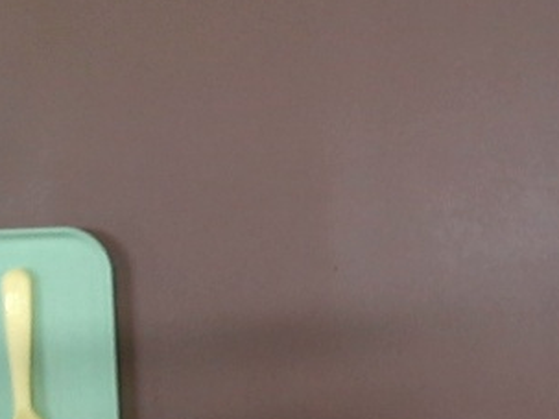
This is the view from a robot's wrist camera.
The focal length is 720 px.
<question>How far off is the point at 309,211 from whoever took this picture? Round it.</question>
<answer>Approximately 52 cm</answer>
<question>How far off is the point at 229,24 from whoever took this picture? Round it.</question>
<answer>Approximately 54 cm</answer>
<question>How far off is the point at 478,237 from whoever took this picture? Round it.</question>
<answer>Approximately 49 cm</answer>
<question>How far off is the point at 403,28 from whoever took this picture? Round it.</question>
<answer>Approximately 51 cm</answer>
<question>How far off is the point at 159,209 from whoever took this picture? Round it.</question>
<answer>Approximately 54 cm</answer>
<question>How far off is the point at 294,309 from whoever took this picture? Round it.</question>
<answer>Approximately 51 cm</answer>
